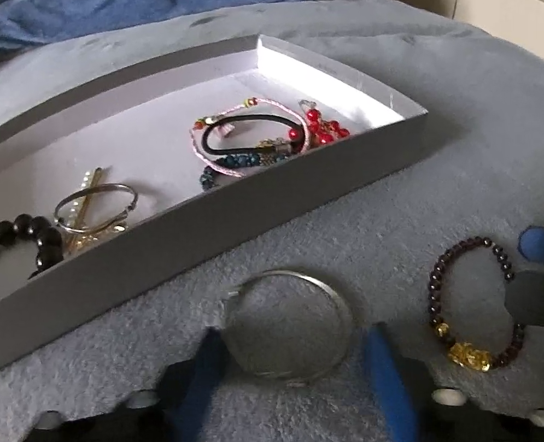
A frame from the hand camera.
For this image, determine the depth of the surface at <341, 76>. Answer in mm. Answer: 221 mm
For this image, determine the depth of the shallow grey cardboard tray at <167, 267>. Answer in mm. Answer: 128 mm
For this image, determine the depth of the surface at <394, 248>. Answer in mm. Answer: 144 mm
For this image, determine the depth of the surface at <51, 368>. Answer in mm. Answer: 104 mm
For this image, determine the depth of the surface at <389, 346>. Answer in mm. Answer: 94 mm
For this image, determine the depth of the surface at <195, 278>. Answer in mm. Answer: 135 mm
